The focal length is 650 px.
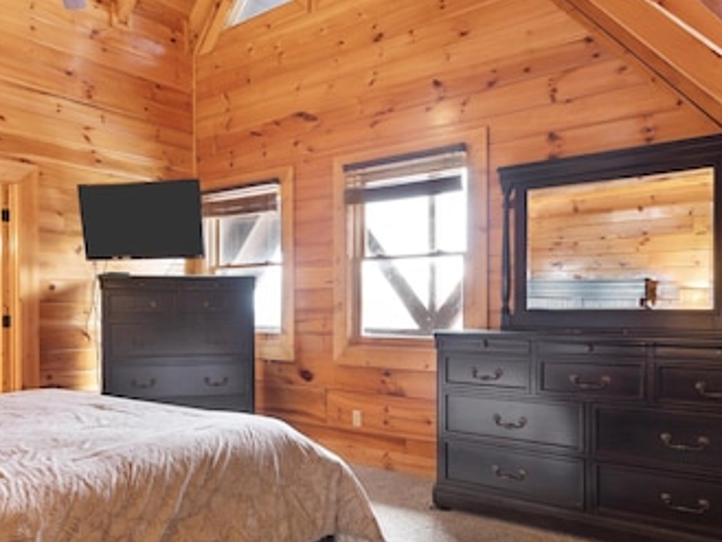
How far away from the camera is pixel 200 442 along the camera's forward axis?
1.89 metres

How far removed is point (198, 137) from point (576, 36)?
3.04m

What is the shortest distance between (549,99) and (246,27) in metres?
2.57

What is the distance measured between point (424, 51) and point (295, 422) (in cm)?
269

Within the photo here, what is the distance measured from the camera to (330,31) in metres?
4.71

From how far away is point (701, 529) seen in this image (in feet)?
8.99

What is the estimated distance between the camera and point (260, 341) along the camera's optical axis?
489 cm

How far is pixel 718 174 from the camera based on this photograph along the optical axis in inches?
124

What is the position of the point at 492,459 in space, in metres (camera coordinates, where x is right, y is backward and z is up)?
(0.65, -3.26, -0.96)

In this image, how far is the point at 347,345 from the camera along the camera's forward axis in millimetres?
4439

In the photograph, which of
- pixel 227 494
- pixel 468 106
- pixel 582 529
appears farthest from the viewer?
pixel 468 106

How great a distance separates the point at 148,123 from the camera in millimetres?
5099

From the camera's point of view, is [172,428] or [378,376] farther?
[378,376]

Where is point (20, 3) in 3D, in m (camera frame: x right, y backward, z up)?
(-2.35, -4.38, 1.83)

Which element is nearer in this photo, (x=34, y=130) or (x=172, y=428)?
(x=172, y=428)

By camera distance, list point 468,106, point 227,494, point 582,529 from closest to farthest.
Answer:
1. point 227,494
2. point 582,529
3. point 468,106

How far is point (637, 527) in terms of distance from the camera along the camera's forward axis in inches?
113

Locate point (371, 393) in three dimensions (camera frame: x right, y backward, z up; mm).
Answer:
(59, -4325, -837)

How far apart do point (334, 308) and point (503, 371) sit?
1.56 metres

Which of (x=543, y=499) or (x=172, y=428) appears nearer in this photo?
(x=172, y=428)

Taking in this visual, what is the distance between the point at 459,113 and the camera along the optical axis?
4115mm

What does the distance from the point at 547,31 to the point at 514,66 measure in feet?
0.79

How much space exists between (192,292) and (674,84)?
296cm
